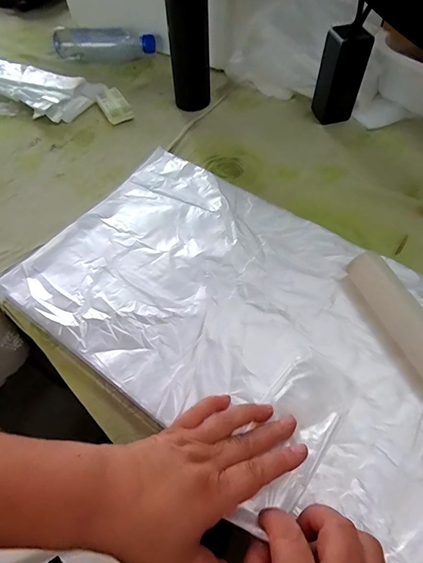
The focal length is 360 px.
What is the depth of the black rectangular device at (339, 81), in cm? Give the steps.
Opposite edges: (351, 24), (324, 124)
Physical span ≈ 16.5 cm
Span in pixels = √((351 − 324)² + (124 − 24)²) = 104 px
Depth = focal length × physical span / span in pixels = 360 × 16.5 / 104 = 57.1 cm
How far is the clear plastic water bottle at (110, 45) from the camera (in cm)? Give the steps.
Opposite edges: (53, 44), (156, 44)
Physical span ≈ 22.1 cm
Span in pixels = 156 − 53 = 103 px
Depth = focal length × physical span / span in pixels = 360 × 22.1 / 103 = 77.2 cm
